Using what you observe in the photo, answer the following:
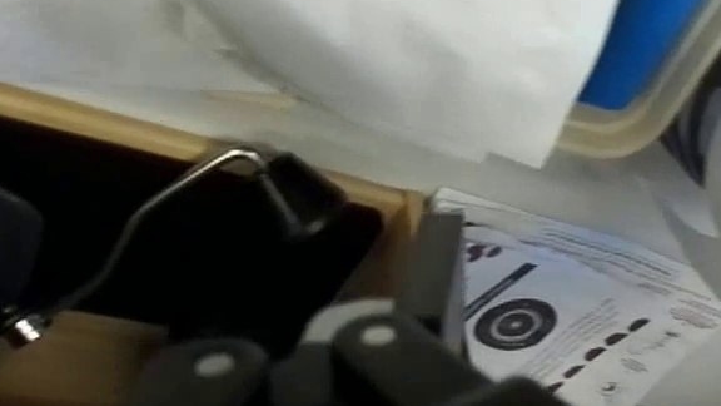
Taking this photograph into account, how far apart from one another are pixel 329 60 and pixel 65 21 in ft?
0.251

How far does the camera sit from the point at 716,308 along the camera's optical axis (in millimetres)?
504

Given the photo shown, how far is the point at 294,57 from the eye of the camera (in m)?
0.288

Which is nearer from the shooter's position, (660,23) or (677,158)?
(660,23)

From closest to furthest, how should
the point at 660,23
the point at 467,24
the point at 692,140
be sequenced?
the point at 467,24, the point at 660,23, the point at 692,140

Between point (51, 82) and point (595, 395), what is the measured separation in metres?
0.389

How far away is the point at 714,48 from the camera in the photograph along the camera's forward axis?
31.1 cm

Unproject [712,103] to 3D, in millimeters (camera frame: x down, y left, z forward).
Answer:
(-38, -134, 334)

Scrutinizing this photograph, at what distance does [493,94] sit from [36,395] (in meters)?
0.231

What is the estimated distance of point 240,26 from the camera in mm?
284

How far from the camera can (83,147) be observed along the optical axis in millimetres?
360

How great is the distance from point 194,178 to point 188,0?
0.096 m

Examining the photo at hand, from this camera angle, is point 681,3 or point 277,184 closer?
point 681,3

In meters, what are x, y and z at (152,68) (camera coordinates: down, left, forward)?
(-0.043, 0.064, 0.304)

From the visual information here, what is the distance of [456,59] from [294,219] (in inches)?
3.97

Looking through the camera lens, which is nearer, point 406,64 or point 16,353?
point 406,64

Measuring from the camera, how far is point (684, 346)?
531mm

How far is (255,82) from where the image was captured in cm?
31.3

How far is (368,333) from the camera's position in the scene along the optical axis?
0.386 ft

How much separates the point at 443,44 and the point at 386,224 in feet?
0.460

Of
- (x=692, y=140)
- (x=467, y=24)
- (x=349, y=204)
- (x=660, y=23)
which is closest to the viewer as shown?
(x=467, y=24)

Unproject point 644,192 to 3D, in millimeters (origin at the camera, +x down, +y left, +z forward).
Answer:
(-5, -133, 417)

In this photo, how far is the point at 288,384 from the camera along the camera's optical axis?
0.118m
